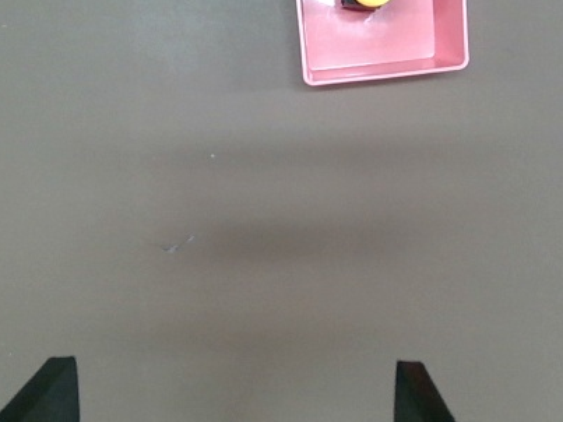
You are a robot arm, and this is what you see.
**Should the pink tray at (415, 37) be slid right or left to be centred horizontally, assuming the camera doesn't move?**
Left.

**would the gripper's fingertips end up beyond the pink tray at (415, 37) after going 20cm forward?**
No.

